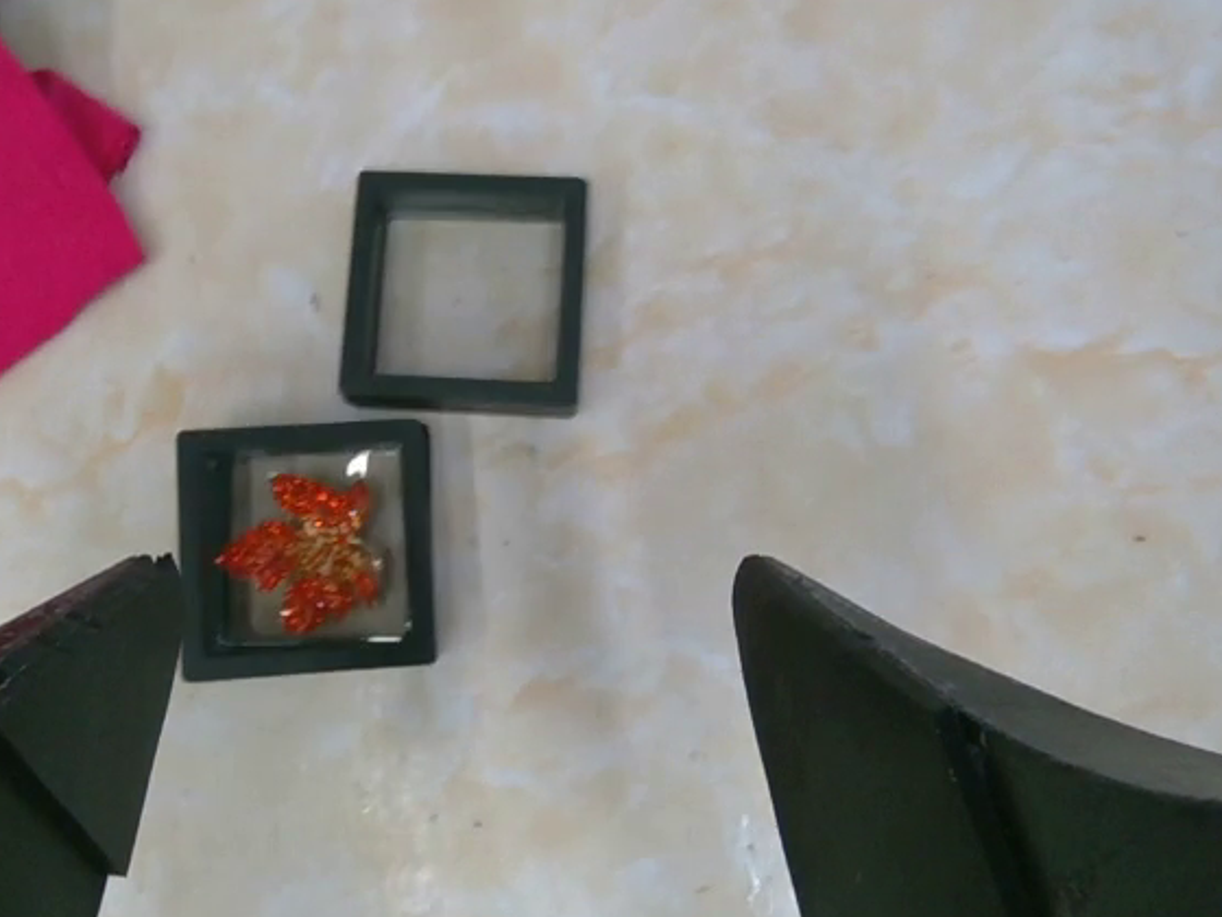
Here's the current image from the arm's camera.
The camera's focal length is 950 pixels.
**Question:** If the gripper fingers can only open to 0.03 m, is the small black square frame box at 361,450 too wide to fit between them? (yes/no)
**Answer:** yes

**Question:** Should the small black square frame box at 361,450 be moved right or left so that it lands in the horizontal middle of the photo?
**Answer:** right

